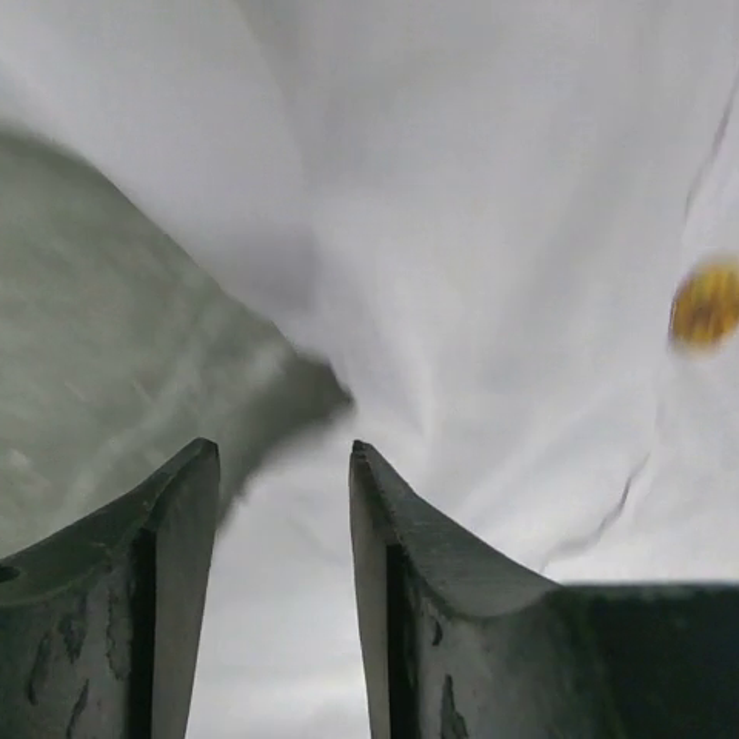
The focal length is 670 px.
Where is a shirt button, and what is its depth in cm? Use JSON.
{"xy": [712, 296], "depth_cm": 32.1}
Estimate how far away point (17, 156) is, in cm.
19.0
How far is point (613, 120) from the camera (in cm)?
25.9
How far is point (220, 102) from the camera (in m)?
0.203
